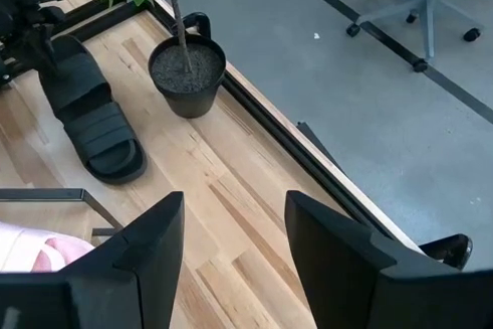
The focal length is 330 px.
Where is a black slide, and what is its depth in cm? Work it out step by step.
Location: (97, 128)
Endpoints: (64, 125), (112, 99)
Apparent span = √((112 - 64)² + (125 - 99)²) = 55 px
Real span ≈ 8.6 cm
Depth = focal length · real span / apparent span = 330 · 8.6 / 55 = 51.6 cm
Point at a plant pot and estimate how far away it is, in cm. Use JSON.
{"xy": [189, 99], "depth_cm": 50.3}
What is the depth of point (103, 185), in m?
0.525
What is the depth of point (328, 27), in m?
1.909
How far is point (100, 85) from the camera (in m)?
0.507
